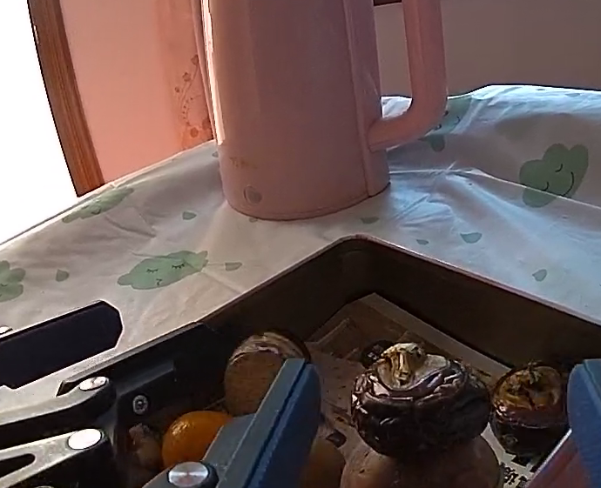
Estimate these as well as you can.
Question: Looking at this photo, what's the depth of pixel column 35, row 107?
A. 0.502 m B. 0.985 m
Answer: B

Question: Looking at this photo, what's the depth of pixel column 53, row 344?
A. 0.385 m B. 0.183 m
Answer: B

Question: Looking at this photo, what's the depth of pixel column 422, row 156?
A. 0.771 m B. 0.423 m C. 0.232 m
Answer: B

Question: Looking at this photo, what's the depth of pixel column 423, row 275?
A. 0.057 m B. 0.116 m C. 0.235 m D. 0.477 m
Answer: C

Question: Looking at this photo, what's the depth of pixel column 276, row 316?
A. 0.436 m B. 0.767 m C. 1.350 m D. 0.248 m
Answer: D

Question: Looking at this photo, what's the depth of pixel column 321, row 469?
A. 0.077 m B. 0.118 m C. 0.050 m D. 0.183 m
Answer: D

